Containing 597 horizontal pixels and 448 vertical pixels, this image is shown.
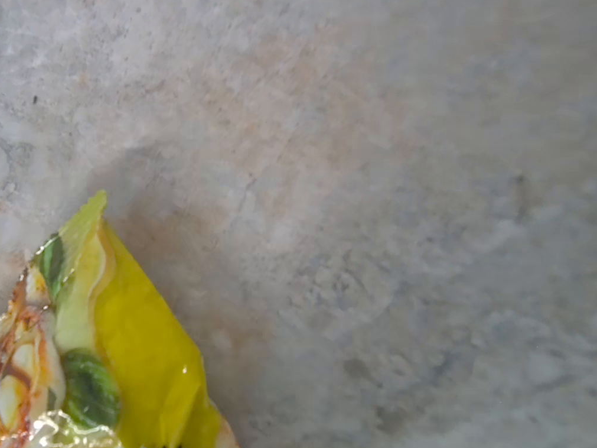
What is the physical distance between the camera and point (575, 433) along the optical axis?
0.330 ft

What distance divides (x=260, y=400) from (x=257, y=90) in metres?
0.077

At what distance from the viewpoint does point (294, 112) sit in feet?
0.334

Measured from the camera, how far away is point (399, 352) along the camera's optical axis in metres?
0.103

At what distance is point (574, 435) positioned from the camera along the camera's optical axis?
10.1cm

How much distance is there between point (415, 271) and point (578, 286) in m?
0.028

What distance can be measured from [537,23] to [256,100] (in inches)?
2.13

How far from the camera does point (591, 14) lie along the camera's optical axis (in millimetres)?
95

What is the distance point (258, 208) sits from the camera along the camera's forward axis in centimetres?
10.5

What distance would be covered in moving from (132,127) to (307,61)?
0.161ft

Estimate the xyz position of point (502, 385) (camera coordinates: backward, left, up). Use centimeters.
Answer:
(-10.1, -4.1, -3.3)

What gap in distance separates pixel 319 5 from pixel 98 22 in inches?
2.39

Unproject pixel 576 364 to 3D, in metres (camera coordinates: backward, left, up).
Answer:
(-0.100, -0.052, -0.027)

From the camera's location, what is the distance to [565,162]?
9.7 cm

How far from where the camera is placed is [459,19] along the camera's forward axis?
0.097 meters

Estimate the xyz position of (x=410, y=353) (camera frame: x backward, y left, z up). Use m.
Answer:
(-0.103, -0.024, -0.028)

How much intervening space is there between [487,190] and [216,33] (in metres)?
0.070

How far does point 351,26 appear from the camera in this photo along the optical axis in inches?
3.90
